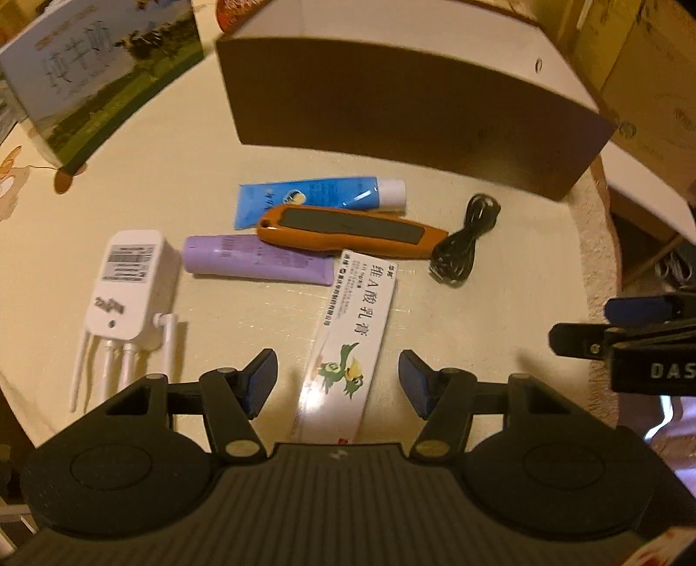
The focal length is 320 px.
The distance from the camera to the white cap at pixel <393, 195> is 0.242 metres.
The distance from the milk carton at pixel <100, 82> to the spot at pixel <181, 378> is 0.352 metres.
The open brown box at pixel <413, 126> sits 0.245 metres from the camera.
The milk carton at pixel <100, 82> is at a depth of 0.255 metres.
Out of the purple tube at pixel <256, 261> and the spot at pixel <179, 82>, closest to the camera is the purple tube at pixel <256, 261>.
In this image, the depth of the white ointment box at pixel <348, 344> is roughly 0.189 metres.
